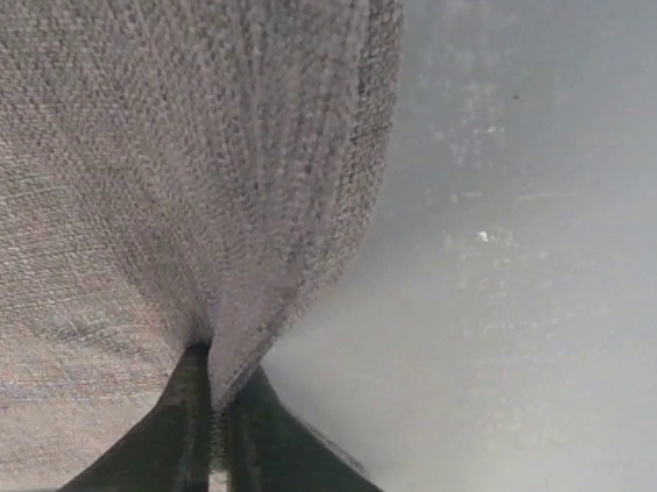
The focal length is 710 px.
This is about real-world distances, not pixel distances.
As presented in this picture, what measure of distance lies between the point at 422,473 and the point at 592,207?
0.12 meters

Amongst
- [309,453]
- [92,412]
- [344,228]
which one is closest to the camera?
[309,453]

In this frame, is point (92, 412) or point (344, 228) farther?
point (92, 412)

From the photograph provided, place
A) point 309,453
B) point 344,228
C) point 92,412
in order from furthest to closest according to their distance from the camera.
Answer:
point 92,412
point 344,228
point 309,453

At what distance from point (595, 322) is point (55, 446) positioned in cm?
13.2

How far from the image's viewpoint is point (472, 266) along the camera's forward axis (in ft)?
0.41

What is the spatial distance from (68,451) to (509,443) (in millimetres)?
116

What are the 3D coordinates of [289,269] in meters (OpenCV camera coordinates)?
(-0.007, 0.004, 0.119)

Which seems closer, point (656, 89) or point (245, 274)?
point (656, 89)

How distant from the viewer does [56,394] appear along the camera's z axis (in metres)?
0.15

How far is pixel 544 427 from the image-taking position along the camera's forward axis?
0.18 metres

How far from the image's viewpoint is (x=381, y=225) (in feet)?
0.37

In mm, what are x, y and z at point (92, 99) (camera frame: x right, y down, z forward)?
(-30, -19, 89)

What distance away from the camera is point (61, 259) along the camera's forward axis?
4.52 inches

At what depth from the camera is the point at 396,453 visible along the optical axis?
19.5cm

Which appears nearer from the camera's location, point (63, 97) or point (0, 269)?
point (63, 97)

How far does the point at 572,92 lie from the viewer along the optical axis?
0.311ft

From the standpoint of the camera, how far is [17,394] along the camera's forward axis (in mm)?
153

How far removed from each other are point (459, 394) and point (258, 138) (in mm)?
92

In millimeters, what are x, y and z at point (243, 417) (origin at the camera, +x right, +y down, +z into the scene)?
(-12, 25, 100)

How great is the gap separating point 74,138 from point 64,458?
12.1 cm

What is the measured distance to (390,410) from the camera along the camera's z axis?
0.17 meters

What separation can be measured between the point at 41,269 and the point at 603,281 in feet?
0.32
